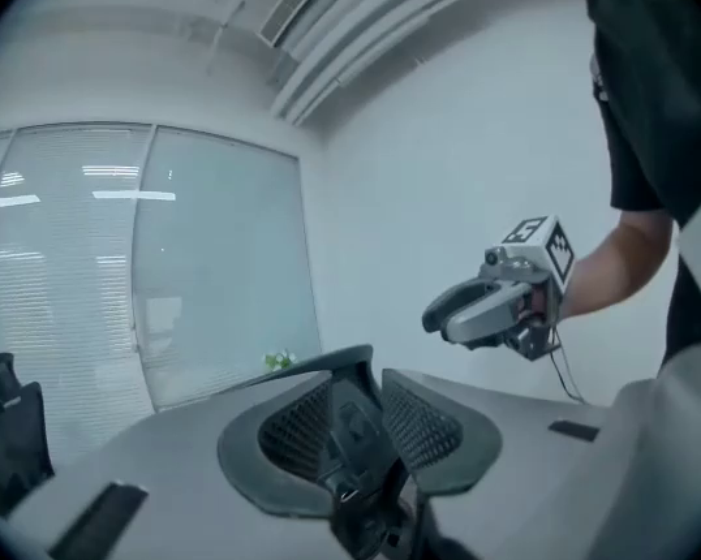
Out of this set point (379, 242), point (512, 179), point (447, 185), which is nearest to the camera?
point (512, 179)

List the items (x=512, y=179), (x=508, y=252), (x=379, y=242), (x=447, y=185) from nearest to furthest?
1. (x=508, y=252)
2. (x=512, y=179)
3. (x=447, y=185)
4. (x=379, y=242)

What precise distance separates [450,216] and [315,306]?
42.03 inches

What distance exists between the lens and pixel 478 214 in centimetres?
87.1

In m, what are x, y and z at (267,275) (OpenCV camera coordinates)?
(-0.538, -0.031, 1.230)

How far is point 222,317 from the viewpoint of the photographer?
1.000 meters

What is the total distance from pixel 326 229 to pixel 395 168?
2.375 ft

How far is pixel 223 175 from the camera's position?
3.555ft

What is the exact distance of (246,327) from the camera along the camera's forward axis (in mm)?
1088

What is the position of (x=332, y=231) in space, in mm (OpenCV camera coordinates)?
(-150, -415, 1637)

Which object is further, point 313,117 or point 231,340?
point 313,117

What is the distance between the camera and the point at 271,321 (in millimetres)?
1200

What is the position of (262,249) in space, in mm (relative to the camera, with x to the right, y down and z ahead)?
(-577, -202, 1230)

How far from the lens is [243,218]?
1158 mm

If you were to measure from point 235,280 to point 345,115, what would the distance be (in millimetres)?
1698

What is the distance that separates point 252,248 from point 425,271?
1.075m

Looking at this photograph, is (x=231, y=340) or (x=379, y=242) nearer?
(x=231, y=340)

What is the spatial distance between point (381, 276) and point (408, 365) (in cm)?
60.8

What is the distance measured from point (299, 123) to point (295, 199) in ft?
2.617

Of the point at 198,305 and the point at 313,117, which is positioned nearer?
the point at 198,305

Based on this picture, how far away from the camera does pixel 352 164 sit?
1.467 meters

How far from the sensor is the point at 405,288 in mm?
1183

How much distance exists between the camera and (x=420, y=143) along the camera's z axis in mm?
1064
